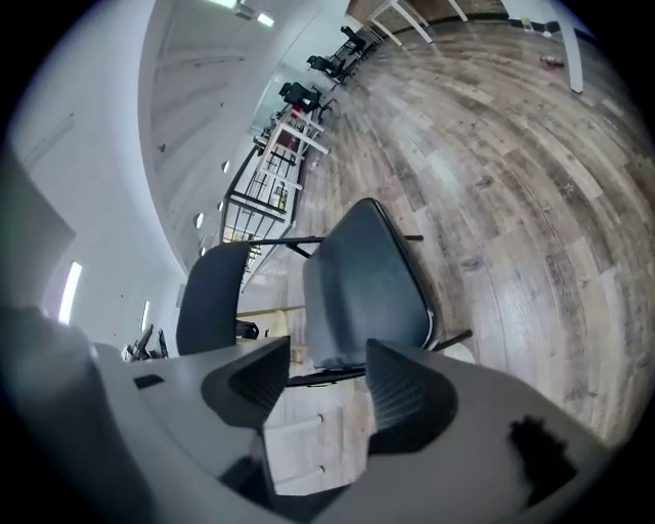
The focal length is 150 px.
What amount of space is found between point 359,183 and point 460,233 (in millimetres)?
830

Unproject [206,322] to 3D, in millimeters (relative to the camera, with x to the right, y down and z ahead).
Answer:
(-346, 171, 341)

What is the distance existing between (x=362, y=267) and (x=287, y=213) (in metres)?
2.188

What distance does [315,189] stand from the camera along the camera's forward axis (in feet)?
5.937

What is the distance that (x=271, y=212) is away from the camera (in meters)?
2.194

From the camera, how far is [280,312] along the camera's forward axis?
1023 mm

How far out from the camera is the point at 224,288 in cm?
39.2

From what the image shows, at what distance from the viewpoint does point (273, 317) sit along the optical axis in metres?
1.121

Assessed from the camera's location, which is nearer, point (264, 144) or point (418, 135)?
point (418, 135)

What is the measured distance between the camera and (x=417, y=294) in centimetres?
22.9

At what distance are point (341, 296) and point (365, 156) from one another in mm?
1256

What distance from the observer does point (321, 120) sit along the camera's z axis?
2891 mm

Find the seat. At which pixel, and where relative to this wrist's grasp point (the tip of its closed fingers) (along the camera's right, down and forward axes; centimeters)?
[368, 281], offset (8.7, -0.9, 21.4)

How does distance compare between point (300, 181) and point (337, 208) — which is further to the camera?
point (300, 181)

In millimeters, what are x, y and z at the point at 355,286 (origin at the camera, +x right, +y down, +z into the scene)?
(56, 58, 350)

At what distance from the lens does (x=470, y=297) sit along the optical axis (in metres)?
0.432

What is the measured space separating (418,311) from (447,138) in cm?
94.7

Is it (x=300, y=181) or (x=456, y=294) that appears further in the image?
(x=300, y=181)
